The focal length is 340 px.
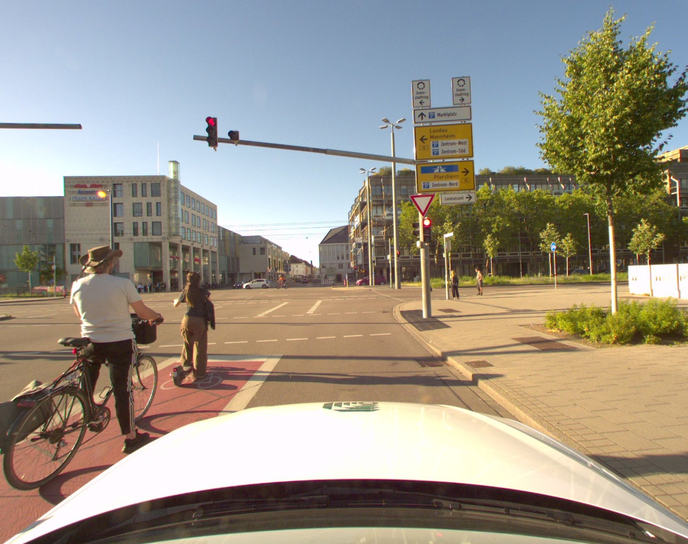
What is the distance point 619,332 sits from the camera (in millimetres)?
6080

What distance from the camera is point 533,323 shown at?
29.0ft

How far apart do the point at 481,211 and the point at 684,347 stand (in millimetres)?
57257

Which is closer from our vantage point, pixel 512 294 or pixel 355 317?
pixel 355 317

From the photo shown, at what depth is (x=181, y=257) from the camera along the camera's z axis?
67.7m

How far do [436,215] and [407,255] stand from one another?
33.9 feet

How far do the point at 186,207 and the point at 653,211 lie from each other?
91208mm

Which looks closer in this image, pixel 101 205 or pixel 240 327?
pixel 240 327

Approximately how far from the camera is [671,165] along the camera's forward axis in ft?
22.1

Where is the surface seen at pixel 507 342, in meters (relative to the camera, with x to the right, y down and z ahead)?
(3.30, 1.40, 6.79)

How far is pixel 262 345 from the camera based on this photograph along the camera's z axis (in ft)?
24.1

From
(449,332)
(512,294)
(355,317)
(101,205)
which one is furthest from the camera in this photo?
(101,205)

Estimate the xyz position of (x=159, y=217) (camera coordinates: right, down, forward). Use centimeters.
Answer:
(-3345, -977, 6188)

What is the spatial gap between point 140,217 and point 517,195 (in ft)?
213

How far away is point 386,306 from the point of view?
15.4 meters

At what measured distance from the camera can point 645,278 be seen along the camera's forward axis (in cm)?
1551

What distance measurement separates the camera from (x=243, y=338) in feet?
26.6

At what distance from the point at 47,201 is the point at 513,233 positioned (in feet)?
289

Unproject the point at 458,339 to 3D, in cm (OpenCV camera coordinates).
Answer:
(250, 145, 735)

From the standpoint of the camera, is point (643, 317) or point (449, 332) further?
point (449, 332)

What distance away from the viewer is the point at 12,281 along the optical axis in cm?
5998

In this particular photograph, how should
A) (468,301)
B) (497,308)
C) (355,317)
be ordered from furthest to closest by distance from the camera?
(468,301) → (497,308) → (355,317)

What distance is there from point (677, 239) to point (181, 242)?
315 ft
